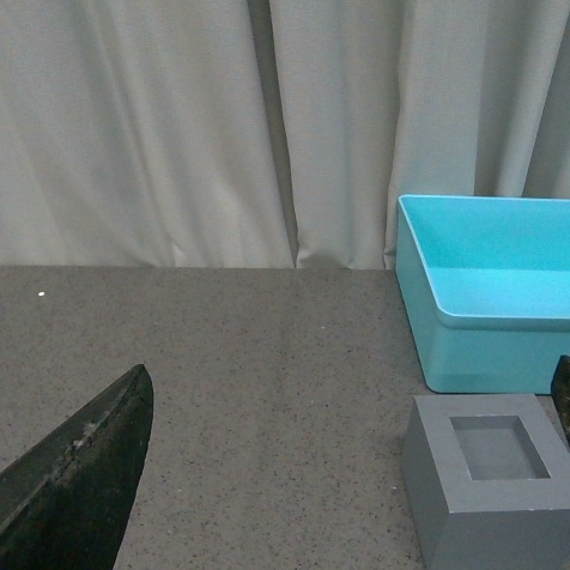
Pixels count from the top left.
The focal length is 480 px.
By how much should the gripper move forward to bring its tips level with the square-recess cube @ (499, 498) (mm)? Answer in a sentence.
Along the tool axis, the square-recess cube @ (499, 498) sits beyond the tool tip by 101 mm.
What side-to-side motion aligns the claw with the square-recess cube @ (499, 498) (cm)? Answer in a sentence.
In the left-right direction, the square-recess cube @ (499, 498) is displaced from the claw by 10.7 cm right.
